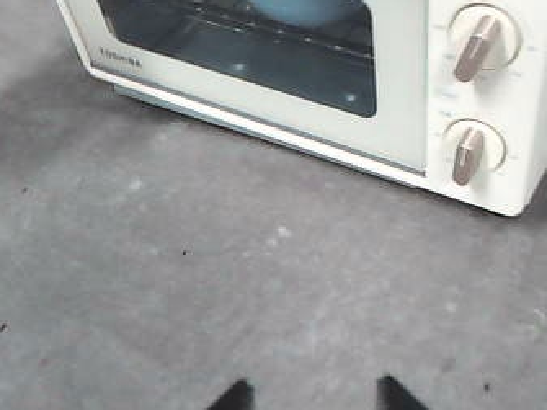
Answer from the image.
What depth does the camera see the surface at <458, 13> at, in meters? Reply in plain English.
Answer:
The camera is 0.370 metres from the surface at <458, 13>.
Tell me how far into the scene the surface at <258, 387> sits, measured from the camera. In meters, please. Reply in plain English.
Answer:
Roughly 0.424 metres from the viewpoint.
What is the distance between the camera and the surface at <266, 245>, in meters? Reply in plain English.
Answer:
Looks like 0.494 metres.
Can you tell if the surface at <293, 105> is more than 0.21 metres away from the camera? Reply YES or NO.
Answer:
YES.
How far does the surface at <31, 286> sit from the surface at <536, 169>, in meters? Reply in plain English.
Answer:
Close to 0.333 metres.
